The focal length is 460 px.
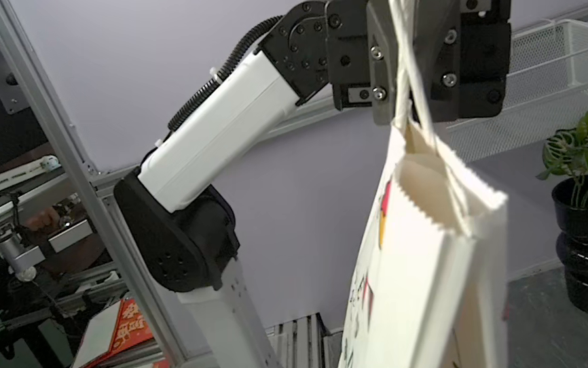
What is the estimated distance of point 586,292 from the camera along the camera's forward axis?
2.248ft

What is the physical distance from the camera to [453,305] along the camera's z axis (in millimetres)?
71

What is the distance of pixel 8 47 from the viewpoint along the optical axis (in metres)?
0.715

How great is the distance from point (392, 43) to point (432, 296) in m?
0.154

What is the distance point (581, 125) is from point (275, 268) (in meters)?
0.548

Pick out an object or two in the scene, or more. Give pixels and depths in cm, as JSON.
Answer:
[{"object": "bag", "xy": [420, 343], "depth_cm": 7.6}]

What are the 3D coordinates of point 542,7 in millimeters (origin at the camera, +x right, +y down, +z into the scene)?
(384, -253, 693)

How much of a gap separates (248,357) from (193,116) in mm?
261

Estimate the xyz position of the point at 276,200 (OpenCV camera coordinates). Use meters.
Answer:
(-0.029, 0.026, 0.821)

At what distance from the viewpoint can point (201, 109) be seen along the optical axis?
360mm

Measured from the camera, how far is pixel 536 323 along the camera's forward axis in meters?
0.716

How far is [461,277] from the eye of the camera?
70mm

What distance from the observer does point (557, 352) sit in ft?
2.170

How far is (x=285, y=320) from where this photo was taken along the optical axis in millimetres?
926

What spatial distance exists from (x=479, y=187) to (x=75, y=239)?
95.6 centimetres
